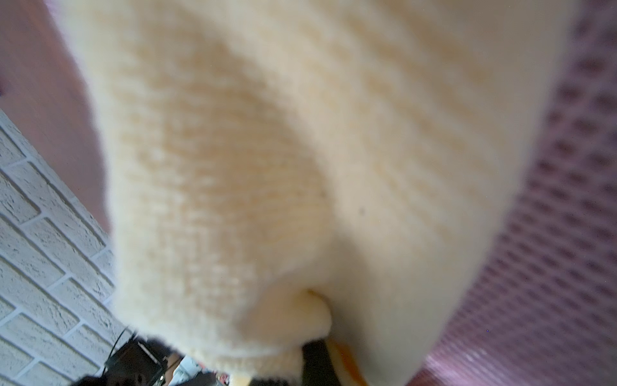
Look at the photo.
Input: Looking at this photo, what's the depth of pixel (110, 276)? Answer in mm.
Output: 593mm
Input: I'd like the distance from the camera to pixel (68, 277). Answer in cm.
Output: 53.5cm
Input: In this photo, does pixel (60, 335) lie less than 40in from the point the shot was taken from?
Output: yes
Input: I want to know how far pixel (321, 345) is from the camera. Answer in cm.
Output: 7.7cm
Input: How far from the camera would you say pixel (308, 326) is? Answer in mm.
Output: 72mm
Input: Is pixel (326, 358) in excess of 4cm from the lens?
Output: yes
